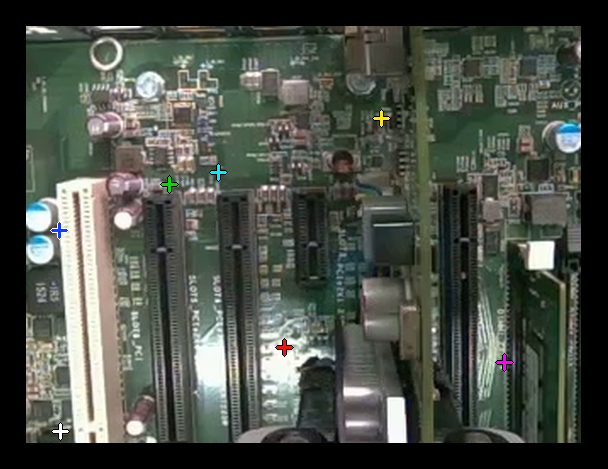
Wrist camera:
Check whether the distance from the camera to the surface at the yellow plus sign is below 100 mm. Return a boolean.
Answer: False
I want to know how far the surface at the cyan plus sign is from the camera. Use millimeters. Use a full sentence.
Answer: The camera is separated from the surface at the cyan plus sign by 187 mm.
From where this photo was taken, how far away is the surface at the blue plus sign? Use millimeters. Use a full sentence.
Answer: The surface at the blue plus sign appears at a camera distance of 179 mm.
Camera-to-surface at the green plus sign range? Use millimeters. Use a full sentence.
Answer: The estimated depth of the surface at the green plus sign from the camera is 188 mm.
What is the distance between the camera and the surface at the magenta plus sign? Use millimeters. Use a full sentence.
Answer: Measured from the camera, the surface at the magenta plus sign is 195 mm away.
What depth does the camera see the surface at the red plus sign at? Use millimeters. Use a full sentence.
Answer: Measured from the camera, the surface at the red plus sign is 196 mm away.
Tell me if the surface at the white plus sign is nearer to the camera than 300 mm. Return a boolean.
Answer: True
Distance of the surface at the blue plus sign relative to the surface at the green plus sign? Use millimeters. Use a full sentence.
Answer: The 3D distance between the surface at the green plus sign and the surface at the blue plus sign comes to 31 mm.
